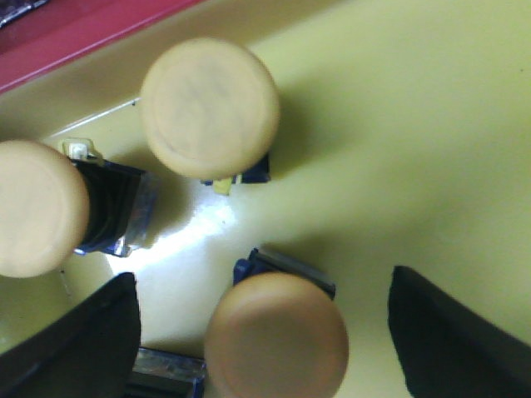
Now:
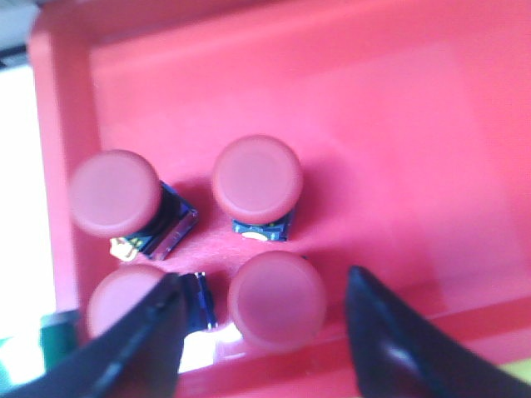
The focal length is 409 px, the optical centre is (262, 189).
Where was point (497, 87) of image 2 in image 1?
out of view
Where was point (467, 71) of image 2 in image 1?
out of view
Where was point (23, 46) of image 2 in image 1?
out of view
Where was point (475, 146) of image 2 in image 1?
out of view
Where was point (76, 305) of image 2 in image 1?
out of view
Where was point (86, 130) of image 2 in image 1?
out of view
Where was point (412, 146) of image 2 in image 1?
out of view
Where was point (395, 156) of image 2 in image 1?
out of view
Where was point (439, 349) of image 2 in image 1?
on the gripper
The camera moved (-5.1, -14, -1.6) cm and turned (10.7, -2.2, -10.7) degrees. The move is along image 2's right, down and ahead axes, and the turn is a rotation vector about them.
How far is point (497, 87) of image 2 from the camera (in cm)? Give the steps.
Match in image 1: out of view, so can't triangulate
Depth ≈ 25.2 cm
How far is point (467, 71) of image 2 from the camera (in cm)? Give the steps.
Match in image 1: out of view, so can't triangulate
Depth ≈ 25.6 cm
